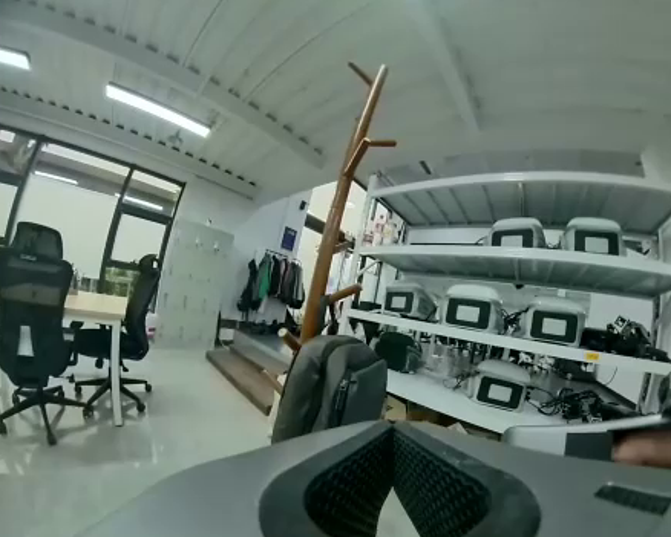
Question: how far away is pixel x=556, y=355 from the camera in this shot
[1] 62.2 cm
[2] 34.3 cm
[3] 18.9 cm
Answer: 1

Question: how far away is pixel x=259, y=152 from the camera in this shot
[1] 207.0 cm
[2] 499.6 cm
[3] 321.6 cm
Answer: 3

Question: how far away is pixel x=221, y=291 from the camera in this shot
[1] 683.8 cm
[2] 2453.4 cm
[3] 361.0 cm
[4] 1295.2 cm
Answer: 3

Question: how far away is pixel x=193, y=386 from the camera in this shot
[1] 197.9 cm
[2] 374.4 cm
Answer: 1

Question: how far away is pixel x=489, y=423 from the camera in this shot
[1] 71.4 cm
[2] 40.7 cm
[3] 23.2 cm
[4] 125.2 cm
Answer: 1

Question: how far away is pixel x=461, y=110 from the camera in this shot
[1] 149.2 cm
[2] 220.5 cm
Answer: 1

